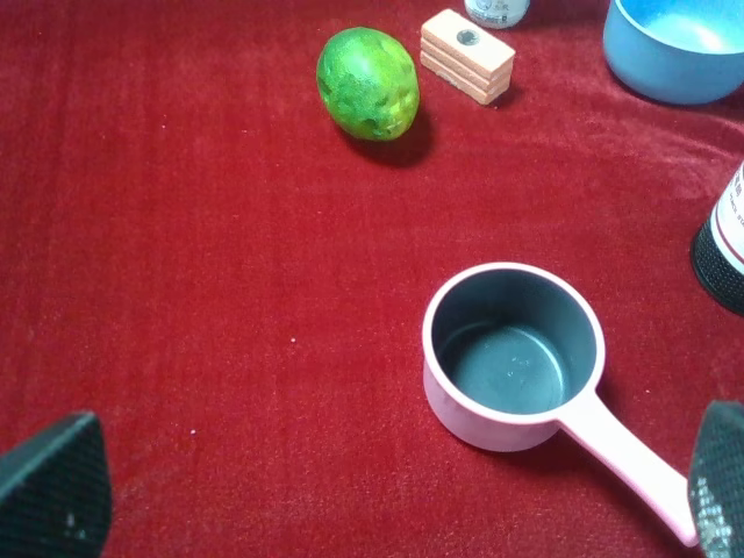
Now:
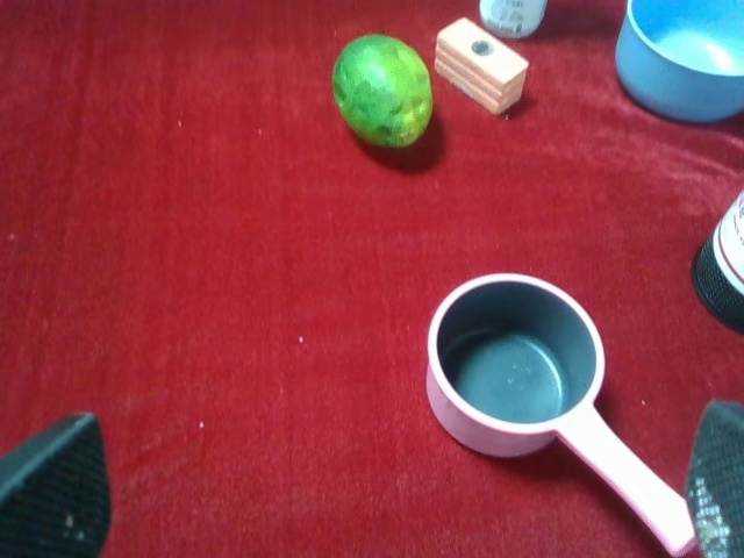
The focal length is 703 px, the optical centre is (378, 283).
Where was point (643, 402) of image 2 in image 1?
[647, 391]
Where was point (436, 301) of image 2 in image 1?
[430, 294]
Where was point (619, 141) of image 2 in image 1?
[610, 127]
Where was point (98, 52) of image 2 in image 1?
[78, 59]
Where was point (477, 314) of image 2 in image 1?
[472, 306]
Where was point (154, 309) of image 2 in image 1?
[141, 315]
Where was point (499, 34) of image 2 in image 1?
[484, 24]
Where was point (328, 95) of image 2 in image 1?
[314, 92]
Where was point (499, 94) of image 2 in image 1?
[486, 84]
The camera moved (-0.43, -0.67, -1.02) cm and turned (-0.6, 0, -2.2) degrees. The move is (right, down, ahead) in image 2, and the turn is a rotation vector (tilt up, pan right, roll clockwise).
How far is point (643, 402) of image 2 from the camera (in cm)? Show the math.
Match in image 1: (647, 391)
Lens distortion: small
Without the rotation = (647, 391) rotated by (0.6, 0, 2.2) degrees = (642, 394)
Parallax in y = 394 - 402 = -8 px, too small to triangulate
Estimated depth ≈ 39.8 cm
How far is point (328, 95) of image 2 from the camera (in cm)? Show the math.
Match in image 1: (314, 92)
Lens distortion: small
Without the rotation = (314, 92) rotated by (0.6, 0, 2.2) degrees = (321, 82)
Parallax in y = 82 - 95 = -13 px
Pixels from centre = 82 - 283 = -201 px
Depth = (focal length * move down - pixels from centre * move ahead) / parallax = (703 * (-0.67) - (-201) * (-1.02)) / (-13) = (-471.01 - 205.02) / (-13) = -676.03 / (-13) = 52.0 cm
